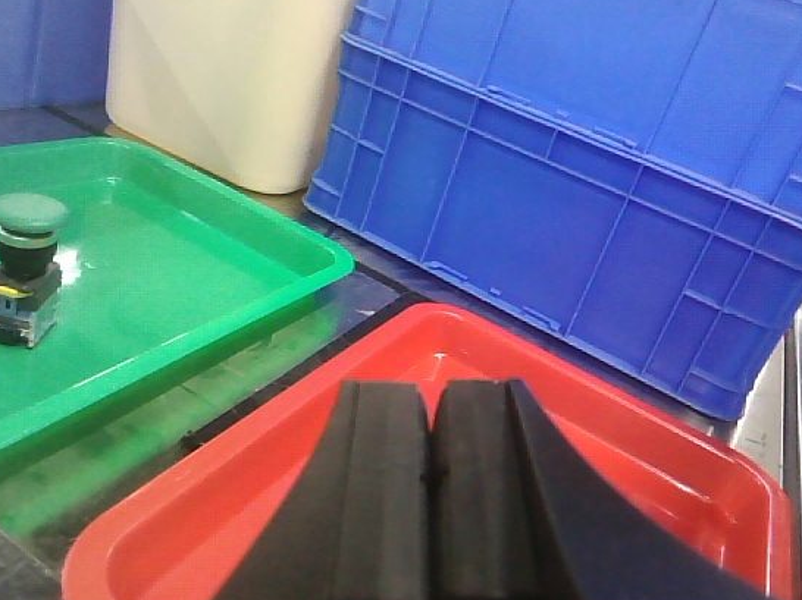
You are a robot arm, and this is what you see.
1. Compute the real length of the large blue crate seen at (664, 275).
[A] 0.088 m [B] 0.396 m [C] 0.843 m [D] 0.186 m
[B] 0.396 m
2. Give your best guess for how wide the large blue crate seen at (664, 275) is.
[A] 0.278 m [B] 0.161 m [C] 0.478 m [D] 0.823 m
[B] 0.161 m
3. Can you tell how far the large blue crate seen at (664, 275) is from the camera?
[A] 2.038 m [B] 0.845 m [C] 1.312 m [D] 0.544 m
[D] 0.544 m
